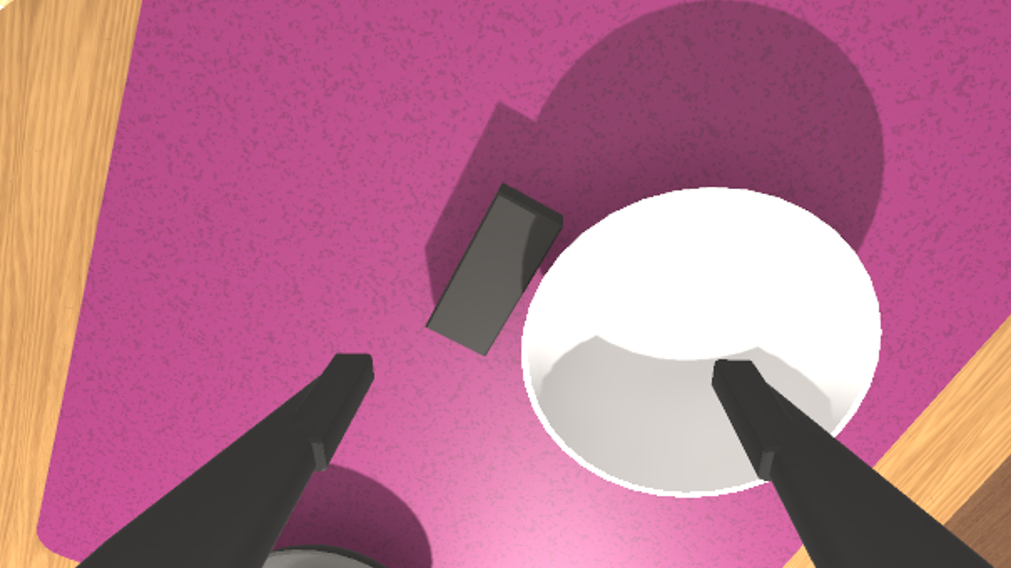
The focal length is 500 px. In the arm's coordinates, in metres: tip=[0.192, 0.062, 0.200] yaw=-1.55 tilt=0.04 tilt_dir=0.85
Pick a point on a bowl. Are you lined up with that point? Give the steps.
Bowl: pixel (684, 311)
Where the gripper would land: (550, 220)
Error right in the picture ≈ 0.069 m
Error up in the picture ≈ -0.051 m
Picture right, in the arm's axes = (cos(yaw), sin(yaw)) = (cos(-1.55), sin(-1.55)) = (0.021, -1.000)
Picture up, in the arm's axes = (-sin(yaw), cos(yaw)) = (1.000, 0.021)
Move = error right × picture right + error up × picture up = 0.069 × (0.021, -1.000) + (-0.051) × (1.000, 0.021) = (-0.050, -0.070) m
New position = tip + move = (0.192, 0.062) + (-0.050, -0.070) = (0.142, -0.008) m
Distance to move = √((-0.050)² + (-0.070)²) = 0.086 m
Lined up (within 0.02 m)? 0.086 ≥ 0.02, so no
